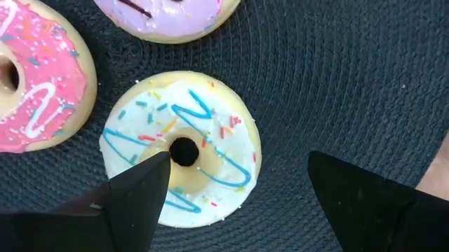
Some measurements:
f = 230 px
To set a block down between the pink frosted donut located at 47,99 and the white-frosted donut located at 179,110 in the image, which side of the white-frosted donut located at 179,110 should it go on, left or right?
Left

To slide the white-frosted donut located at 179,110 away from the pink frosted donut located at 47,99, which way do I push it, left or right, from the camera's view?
Right

